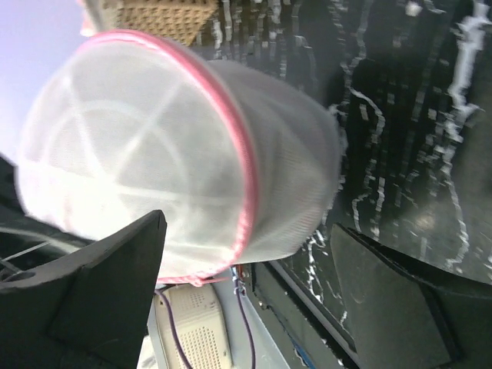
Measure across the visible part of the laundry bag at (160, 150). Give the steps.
True size: about 18.8 cm
Opposite edges: (41, 90), (314, 229)
Size in pixels = sqrt((314 - 41)^2 + (229 - 90)^2) = 306 px
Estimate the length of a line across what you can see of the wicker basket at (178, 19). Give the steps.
True size: about 17.8 cm
Opposite edges: (93, 22), (205, 22)
Size in pixels = 205 - 93 = 112 px
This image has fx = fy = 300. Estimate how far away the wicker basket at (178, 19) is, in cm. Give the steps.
Depth = focal length * true size / size in pixels = 300 * 17.8 / 112 = 47.7 cm
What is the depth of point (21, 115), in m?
0.643
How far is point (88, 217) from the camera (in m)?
0.177
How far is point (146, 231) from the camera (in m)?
0.123
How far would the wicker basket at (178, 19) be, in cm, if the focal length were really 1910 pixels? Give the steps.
Depth = focal length * true size / size in pixels = 1910 * 17.8 / 112 = 303.6 cm
